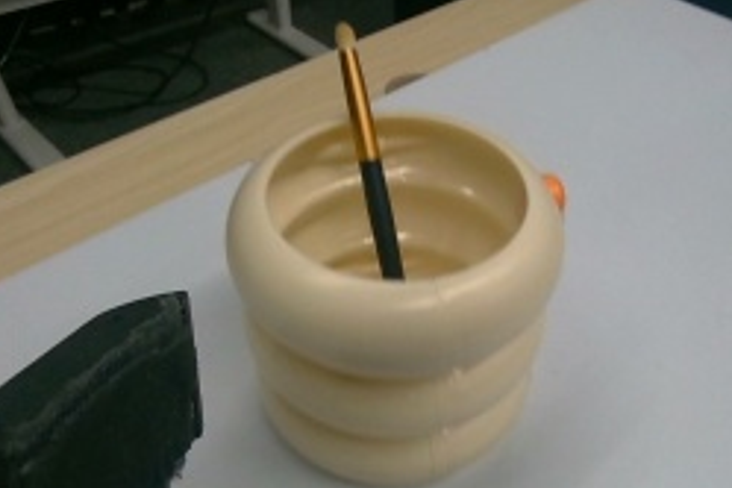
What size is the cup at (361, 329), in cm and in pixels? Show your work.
True span: about 12.5 cm
Endpoints: (294, 447), (476, 131)
Apparent span = sqrt((476 - 294)^2 + (447 - 131)^2) = 365 px
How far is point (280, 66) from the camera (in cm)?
173.9
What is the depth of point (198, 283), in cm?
29.3
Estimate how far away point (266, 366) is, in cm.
20.4
